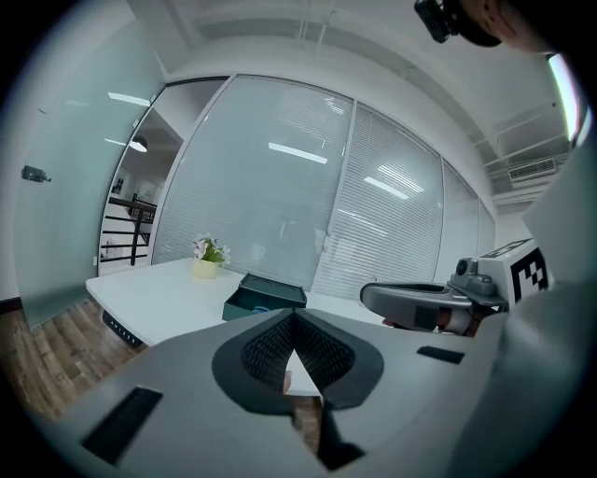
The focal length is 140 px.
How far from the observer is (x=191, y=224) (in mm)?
787

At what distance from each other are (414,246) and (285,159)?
3.855 ft

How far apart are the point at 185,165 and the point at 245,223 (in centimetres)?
65.2

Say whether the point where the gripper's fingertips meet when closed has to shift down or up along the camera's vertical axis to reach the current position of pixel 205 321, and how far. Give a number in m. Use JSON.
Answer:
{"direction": "down", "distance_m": 0.170}

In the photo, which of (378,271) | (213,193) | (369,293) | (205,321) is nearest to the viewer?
(369,293)

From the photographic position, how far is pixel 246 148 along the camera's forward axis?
0.82m

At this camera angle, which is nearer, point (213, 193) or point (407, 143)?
point (213, 193)

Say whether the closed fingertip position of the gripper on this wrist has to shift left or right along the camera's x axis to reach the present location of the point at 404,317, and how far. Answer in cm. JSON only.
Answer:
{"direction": "right", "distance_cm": 8.4}

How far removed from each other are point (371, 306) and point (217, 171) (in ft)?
3.44

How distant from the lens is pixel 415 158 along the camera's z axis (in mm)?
982

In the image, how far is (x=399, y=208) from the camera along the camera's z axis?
93.8cm

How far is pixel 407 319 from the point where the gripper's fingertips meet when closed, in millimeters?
89

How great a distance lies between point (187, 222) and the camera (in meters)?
0.78

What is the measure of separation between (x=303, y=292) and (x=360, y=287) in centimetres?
52.6

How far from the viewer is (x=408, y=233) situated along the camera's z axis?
941 mm

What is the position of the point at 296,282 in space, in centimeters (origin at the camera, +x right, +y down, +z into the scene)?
(-1.6, 26.9, 84.6)

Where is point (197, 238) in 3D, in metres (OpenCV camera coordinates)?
(-0.494, -0.002, 0.599)

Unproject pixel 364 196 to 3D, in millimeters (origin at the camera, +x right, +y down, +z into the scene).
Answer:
(456, -295, 907)

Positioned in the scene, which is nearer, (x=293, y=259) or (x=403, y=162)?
(x=293, y=259)

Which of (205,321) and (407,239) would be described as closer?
(205,321)

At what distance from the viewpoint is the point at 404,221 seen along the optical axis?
940 millimetres

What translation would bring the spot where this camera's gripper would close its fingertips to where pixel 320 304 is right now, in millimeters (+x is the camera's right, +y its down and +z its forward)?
(103, 287, 571)

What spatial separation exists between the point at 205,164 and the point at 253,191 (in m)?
0.41

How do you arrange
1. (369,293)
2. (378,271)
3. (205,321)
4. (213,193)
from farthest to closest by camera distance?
1. (378,271)
2. (213,193)
3. (205,321)
4. (369,293)

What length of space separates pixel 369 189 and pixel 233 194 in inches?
36.35

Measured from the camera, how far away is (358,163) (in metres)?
0.91

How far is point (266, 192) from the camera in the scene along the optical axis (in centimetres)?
83.5
